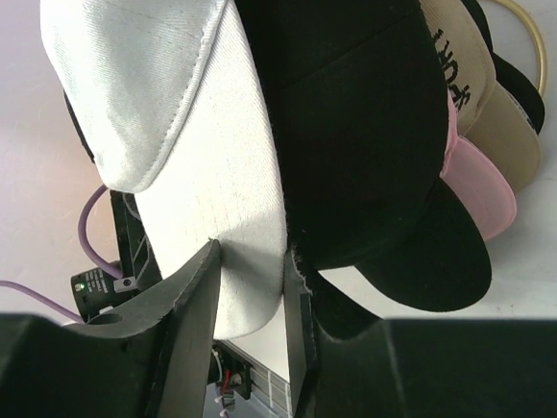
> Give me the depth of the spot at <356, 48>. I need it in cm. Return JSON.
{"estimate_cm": 13.0}
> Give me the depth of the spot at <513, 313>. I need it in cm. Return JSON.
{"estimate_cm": 28.6}
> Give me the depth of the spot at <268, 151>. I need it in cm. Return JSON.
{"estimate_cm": 13.0}
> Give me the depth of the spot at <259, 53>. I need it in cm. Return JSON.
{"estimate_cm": 13.2}
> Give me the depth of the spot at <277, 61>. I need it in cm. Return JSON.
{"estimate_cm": 13.2}
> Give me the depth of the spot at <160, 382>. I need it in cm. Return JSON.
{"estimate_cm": 6.6}
